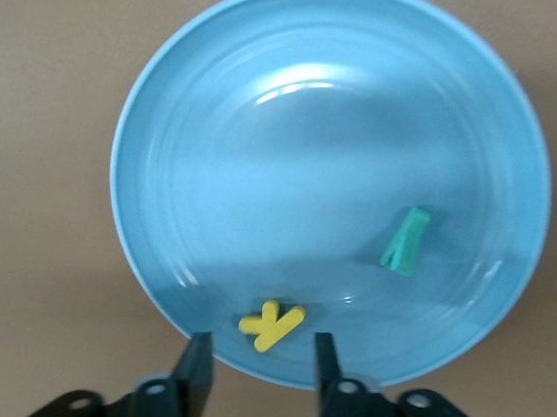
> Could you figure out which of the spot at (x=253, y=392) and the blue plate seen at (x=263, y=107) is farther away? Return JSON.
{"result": "spot at (x=253, y=392)"}
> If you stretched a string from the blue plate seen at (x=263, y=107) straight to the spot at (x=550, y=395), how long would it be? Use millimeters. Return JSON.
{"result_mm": 222}
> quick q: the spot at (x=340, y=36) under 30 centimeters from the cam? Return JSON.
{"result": true}
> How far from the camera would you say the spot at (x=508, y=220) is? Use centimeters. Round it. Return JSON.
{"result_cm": 17}
